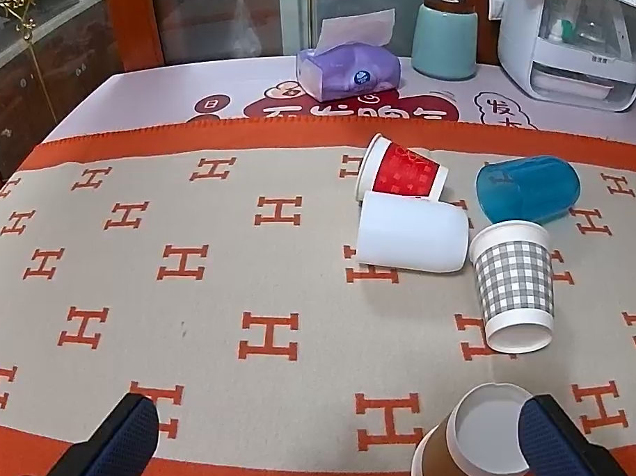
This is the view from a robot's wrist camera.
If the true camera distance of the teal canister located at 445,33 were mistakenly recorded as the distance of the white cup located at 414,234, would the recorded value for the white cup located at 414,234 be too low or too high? too high
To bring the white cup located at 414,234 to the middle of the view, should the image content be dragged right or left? left
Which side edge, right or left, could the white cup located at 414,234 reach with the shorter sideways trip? right
